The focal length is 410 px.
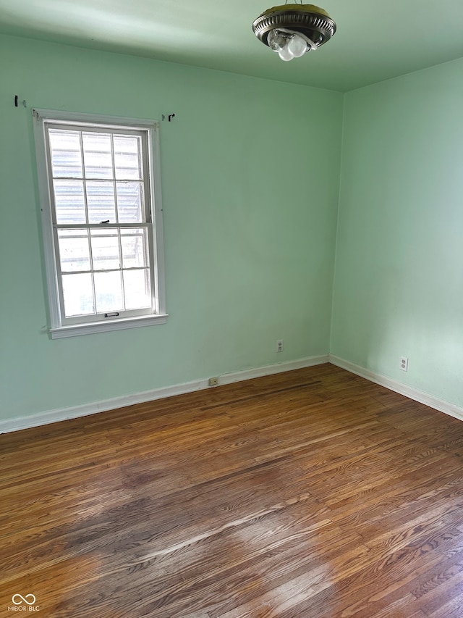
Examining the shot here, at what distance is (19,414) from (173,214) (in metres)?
1.92

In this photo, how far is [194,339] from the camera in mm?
3611

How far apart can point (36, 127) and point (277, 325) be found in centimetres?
258

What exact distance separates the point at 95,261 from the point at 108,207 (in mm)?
423

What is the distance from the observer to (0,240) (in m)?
2.76

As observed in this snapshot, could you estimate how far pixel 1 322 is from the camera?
286 centimetres

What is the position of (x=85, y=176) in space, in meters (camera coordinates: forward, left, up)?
(2.97, 1.07, 0.96)

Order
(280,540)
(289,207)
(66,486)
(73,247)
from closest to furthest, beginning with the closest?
1. (280,540)
2. (66,486)
3. (73,247)
4. (289,207)

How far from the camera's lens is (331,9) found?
220 cm

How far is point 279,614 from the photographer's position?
163 cm

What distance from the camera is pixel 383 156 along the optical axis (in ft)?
11.8

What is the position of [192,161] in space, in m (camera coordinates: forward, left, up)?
(3.31, 0.31, 1.20)

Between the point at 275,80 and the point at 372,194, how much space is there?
1318 millimetres

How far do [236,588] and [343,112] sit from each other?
13.0 feet

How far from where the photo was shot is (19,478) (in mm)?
2475

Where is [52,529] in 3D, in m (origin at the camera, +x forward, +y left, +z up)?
(2.08, 0.91, -1.12)

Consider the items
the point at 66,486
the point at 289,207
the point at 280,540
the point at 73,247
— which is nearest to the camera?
the point at 280,540

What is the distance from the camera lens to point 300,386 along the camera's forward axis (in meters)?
3.82

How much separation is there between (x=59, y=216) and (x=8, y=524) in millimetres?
1972

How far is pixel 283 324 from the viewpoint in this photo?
407 centimetres

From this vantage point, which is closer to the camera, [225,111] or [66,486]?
[66,486]

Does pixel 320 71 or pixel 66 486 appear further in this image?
pixel 320 71

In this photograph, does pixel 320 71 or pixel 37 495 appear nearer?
pixel 37 495
